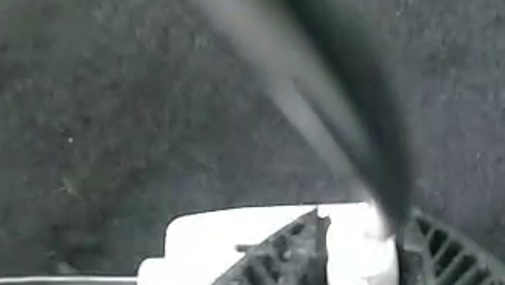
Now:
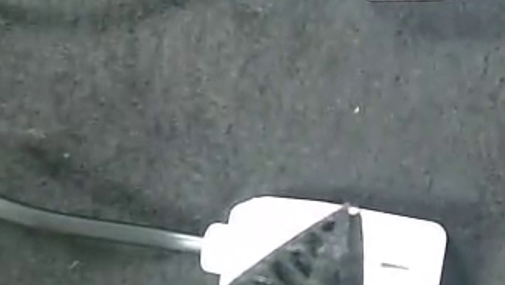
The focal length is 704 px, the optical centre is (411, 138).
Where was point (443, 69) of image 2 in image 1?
[470, 96]
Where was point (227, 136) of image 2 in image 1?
[243, 135]
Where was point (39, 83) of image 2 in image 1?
[62, 63]
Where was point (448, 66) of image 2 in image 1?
[474, 94]
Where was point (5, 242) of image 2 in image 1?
out of view
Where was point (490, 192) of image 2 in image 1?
out of view
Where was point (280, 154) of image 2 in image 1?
[294, 159]
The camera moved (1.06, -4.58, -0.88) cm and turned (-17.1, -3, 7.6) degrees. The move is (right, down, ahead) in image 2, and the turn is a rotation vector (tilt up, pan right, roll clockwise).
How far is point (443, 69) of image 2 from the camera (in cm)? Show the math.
Match in image 1: (470, 96)
Lens distortion: small
Corrected for the turn = (470, 96) rotated by (17.1, 3, -7.6) degrees = (492, -137)
Shift in y = -137 − 69 = -206 px
Pixels from centre = -137 − 138 = -275 px
Depth = (focal length × move down − pixels from centre × move ahead) ÷ shift = (704 × (-4.58) − (-275) × (-0.88)) ÷ (-206) = (-3224.32 − 242) ÷ (-206) = -3466.32 ÷ (-206) = 16.8 cm
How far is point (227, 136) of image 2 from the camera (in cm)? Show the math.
Match in image 1: (243, 135)
Lens distortion: small
Corrected for the turn = (243, 135) rotated by (17.1, 3, -7.6) degrees = (262, -59)
Shift in y = -59 − 136 = -195 px
Pixels from centre = -59 − 138 = -197 px
Depth = (focal length × move down − pixels from centre × move ahead) ÷ shift = (704 × (-4.58) − (-197) × (-0.88)) ÷ (-195) = (-3224.32 − 173.36) ÷ (-195) = -3397.68 ÷ (-195) = 17.4 cm
